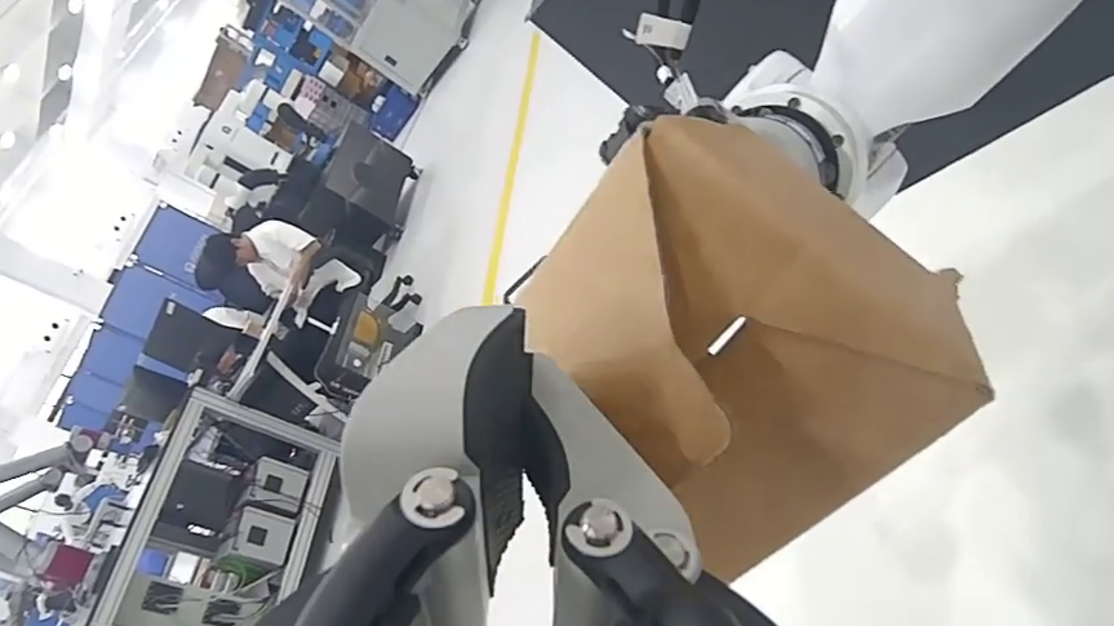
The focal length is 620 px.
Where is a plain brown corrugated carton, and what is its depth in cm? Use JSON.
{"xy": [850, 364], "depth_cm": 12.0}
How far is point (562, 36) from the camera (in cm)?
105.2
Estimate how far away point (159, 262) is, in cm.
590.3
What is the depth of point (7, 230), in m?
6.662
